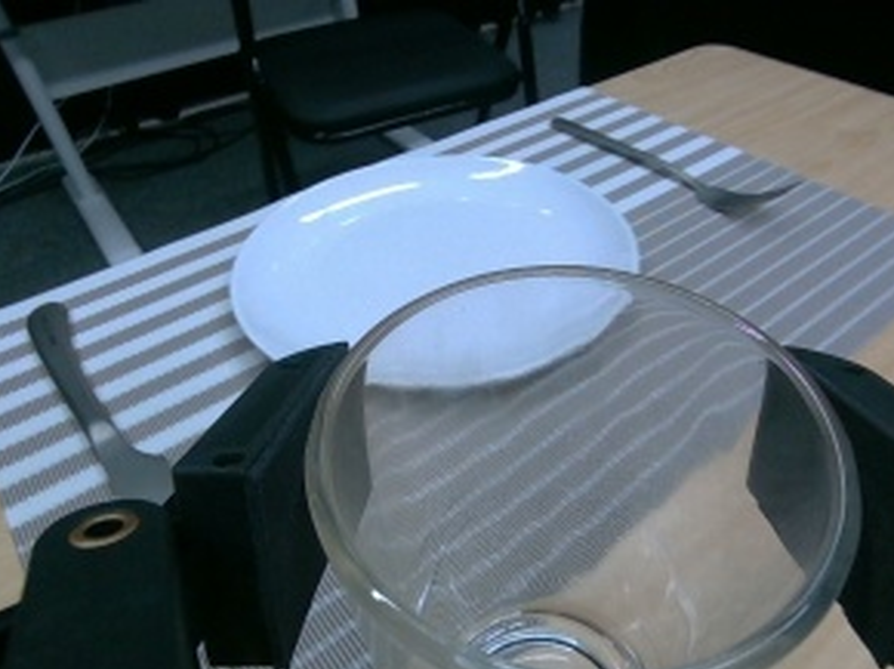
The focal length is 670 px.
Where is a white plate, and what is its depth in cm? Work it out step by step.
Position in the image: (420, 223)
Edges: (233, 285), (595, 194)
Span in pixels = sqrt((595 - 233)^2 + (285 - 194)^2) = 373 px
Real span: about 19.6 cm
Distance from the camera = focal length * real span / span in pixels = 670 * 19.6 / 373 = 35.2 cm
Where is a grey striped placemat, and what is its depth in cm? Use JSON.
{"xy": [818, 266], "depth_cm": 35.0}
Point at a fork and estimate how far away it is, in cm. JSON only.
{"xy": [729, 201], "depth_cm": 39.3}
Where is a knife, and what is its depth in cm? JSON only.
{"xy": [137, 470], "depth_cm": 26.1}
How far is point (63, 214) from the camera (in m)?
1.619
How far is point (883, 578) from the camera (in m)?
0.078
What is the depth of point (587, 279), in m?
0.103
